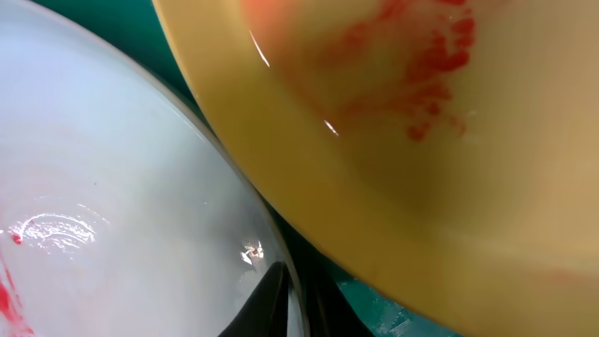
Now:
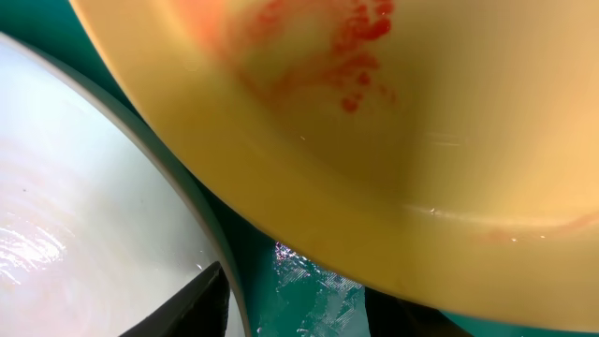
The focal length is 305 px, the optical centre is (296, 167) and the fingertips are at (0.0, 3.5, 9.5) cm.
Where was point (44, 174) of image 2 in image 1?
[113, 171]
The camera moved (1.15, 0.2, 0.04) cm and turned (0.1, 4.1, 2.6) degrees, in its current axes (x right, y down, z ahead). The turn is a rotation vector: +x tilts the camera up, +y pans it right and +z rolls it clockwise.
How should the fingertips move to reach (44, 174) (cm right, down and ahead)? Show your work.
Same point in image 1: (113, 171)
Lens distortion: small
Corrected for the turn = (113, 171) rotated by (-0.1, -4.1, -2.6) degrees = (82, 181)
Parallax in x = 82 − 44 = 38 px
Pixels from centre = 82 − 296 = -214 px
Depth = (focal length × move right − pixels from centre × move ahead) / parallax = (305 × 1.15 − (-214) × 0.04) / 38 = (350.75 − (-8.56)) / 38 = 359.31 / 38 = 9.5 cm
Right of the camera ≈ -8.0 cm
Down from the camera ≈ 0.2 cm
From the fingertips = (right, down, depth) − fingertips = (-8.0, 0.2, 9.5) − (0.0, 3.5, 9.5) = (-8.0, -3.3, 0.0) cm
Is that point where the fingertips would close? no
